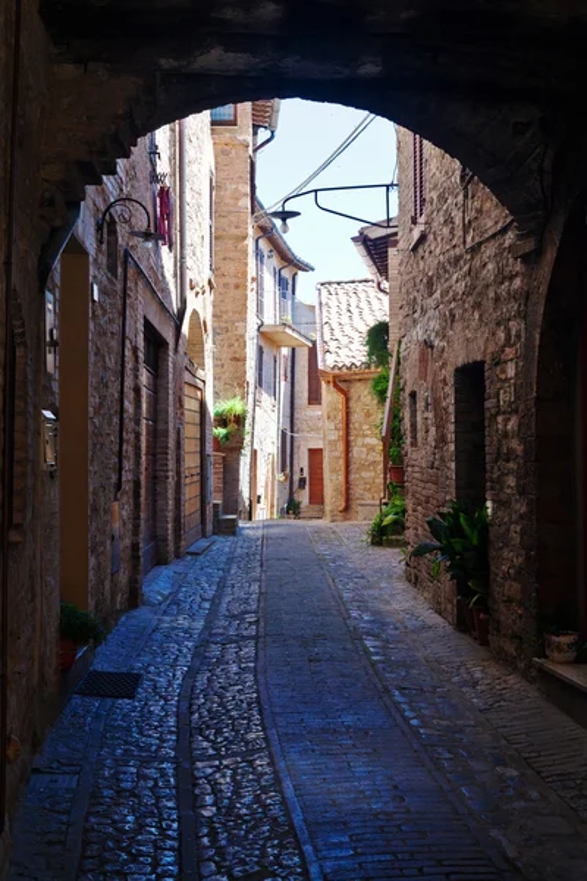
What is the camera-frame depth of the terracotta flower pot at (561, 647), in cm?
602.3
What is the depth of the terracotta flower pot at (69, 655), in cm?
591.8
